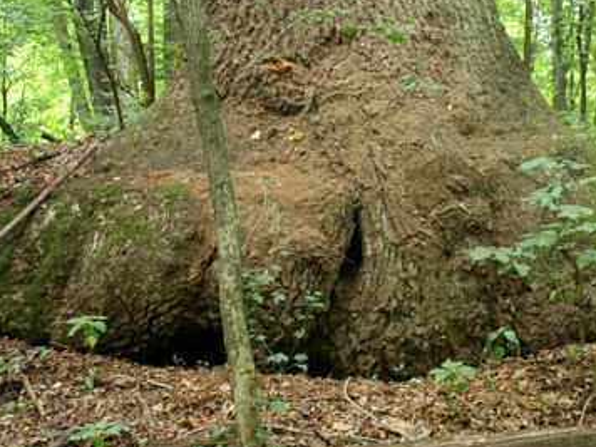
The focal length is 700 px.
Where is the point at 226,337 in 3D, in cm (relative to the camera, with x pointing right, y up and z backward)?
(-34, -55, -345)

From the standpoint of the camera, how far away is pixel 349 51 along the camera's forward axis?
5.70 meters

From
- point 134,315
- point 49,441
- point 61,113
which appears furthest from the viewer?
point 61,113

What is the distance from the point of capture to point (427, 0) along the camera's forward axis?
5860mm

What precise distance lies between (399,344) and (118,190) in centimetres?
238

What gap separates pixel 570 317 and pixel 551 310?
15 centimetres

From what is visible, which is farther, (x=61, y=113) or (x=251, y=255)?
(x=61, y=113)

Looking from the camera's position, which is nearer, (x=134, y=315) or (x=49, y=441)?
(x=49, y=441)

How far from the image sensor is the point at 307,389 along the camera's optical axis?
4570mm

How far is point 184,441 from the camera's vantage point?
147 inches

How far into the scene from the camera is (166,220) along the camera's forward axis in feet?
16.7

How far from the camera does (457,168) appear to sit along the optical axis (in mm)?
5270

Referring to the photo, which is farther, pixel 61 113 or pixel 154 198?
pixel 61 113

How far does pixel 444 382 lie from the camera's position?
4632 millimetres

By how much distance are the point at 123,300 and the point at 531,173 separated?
3215mm

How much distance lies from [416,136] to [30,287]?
307cm

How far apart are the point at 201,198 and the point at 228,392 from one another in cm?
142

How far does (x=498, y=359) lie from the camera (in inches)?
190

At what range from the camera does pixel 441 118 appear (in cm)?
550

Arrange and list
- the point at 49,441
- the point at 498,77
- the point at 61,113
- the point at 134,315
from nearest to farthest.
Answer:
the point at 49,441 → the point at 134,315 → the point at 498,77 → the point at 61,113

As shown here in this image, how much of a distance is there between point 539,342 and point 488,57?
2476 mm

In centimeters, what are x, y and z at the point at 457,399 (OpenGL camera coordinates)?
(101, -111, -439)

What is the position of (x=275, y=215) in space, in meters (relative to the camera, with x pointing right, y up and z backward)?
(-0.15, 0.06, -4.99)
